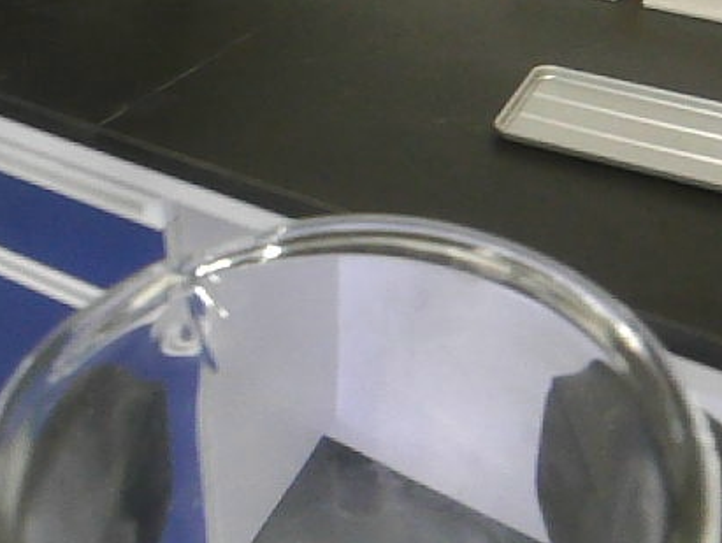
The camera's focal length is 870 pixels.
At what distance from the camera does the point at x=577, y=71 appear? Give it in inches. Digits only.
33.4
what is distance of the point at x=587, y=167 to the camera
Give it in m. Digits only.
0.708
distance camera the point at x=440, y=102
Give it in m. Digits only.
0.790
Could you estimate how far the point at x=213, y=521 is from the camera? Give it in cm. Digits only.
106.9
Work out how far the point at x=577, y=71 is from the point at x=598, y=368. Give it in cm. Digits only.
78.9
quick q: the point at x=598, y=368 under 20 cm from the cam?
yes
